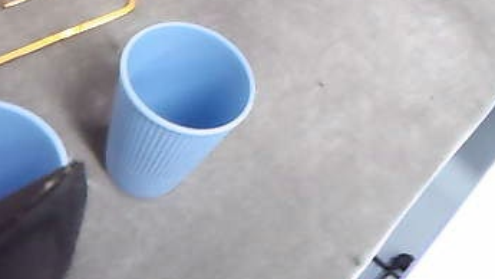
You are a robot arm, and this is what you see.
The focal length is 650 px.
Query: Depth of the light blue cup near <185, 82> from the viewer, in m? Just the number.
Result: 0.443
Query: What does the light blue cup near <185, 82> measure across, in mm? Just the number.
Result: 77
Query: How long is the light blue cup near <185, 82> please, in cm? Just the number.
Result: 11.2
